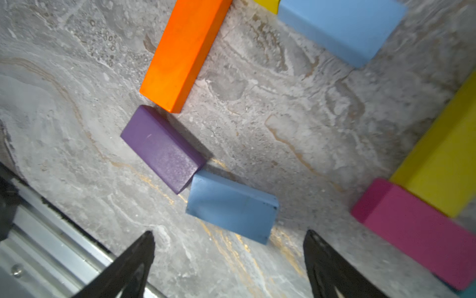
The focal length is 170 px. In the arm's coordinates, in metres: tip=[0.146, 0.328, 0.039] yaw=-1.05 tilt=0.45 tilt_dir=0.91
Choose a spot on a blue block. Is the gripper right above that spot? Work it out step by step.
Blue block: at (232, 206)
Going straight down, the gripper lands at: (236, 224)
Error right in the picture: about -0.004 m
Error up in the picture: about 0.011 m
Picture right, in the arm's axes = (cos(yaw), sin(yaw)) = (cos(-1.05), sin(-1.05)) = (0.498, -0.867)
Picture up, in the arm's axes = (-sin(yaw), cos(yaw)) = (0.867, 0.498)
Move = error right * picture right + error up * picture up = -0.004 * (0.498, -0.867) + 0.011 * (0.867, 0.498) = (0.008, 0.009) m
Goal = tip + move = (0.146, 0.328) + (0.008, 0.009) = (0.154, 0.337) m
Length of the move = sqrt(0.008^2 + 0.009^2) = 0.012 m
Lined up (within 0.02 m)? 0.012 < 0.02, so yes
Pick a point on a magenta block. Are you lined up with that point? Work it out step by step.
Magenta block: at (417, 232)
Going straight down, the gripper lands at: (236, 224)
Error right in the picture: about 0.102 m
Error up in the picture: about 0.006 m (measured in the arm's xy plane; from this camera angle, the point appears below the landing spot)
Picture right, in the arm's axes = (cos(yaw), sin(yaw)) = (cos(-1.05), sin(-1.05)) = (0.498, -0.867)
Picture up, in the arm's axes = (-sin(yaw), cos(yaw)) = (0.867, 0.498)
Move = error right * picture right + error up * picture up = 0.102 * (0.498, -0.867) + 0.006 * (0.867, 0.498) = (0.056, -0.085) m
Goal = tip + move = (0.146, 0.328) + (0.056, -0.085) = (0.202, 0.243) m
Length of the move = sqrt(0.056^2 + (-0.085)^2) = 0.102 m
Lined up (within 0.02 m)? 0.102 >= 0.02, so no
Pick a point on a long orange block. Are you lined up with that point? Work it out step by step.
Long orange block: at (184, 54)
Going straight down, the gripper lands at: (236, 224)
Error right in the picture: about -0.037 m
Error up in the picture: about 0.106 m
Picture right, in the arm's axes = (cos(yaw), sin(yaw)) = (cos(-1.05), sin(-1.05)) = (0.498, -0.867)
Picture up, in the arm's axes = (-sin(yaw), cos(yaw)) = (0.867, 0.498)
Move = error right * picture right + error up * picture up = -0.037 * (0.498, -0.867) + 0.106 * (0.867, 0.498) = (0.073, 0.085) m
Goal = tip + move = (0.146, 0.328) + (0.073, 0.085) = (0.219, 0.413) m
Length of the move = sqrt(0.073^2 + 0.085^2) = 0.112 m
Lined up (within 0.02 m)? 0.112 >= 0.02, so no
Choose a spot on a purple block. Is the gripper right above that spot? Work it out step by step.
Purple block: at (162, 148)
Going straight down, the gripper lands at: (236, 224)
Error right in the picture: about -0.055 m
Error up in the picture: about 0.047 m
Picture right, in the arm's axes = (cos(yaw), sin(yaw)) = (cos(-1.05), sin(-1.05)) = (0.498, -0.867)
Picture up, in the arm's axes = (-sin(yaw), cos(yaw)) = (0.867, 0.498)
Move = error right * picture right + error up * picture up = -0.055 * (0.498, -0.867) + 0.047 * (0.867, 0.498) = (0.013, 0.071) m
Goal = tip + move = (0.146, 0.328) + (0.013, 0.071) = (0.159, 0.399) m
Length of the move = sqrt(0.013^2 + 0.071^2) = 0.072 m
Lined up (within 0.02 m)? 0.072 >= 0.02, so no
